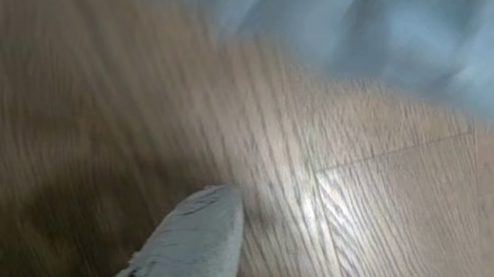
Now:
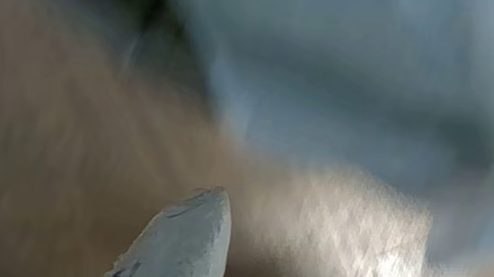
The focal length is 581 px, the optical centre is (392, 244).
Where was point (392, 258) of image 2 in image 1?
[333, 176]
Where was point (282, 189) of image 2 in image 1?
[224, 87]
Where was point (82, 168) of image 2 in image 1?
[1, 35]
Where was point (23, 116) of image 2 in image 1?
out of view
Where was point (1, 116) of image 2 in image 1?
out of view
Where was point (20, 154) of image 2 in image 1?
out of view
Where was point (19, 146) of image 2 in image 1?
out of view
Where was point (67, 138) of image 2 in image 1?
out of view
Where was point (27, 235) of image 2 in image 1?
out of view
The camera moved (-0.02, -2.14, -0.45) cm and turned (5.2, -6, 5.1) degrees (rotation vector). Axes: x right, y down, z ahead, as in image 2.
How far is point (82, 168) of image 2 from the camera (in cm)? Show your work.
In image 1: (1, 35)
Lens distortion: too large to triangulate
Depth ≈ 36.3 cm
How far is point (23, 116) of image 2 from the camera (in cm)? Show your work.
In image 1: out of view, so can't triangulate
Depth ≈ 34.0 cm
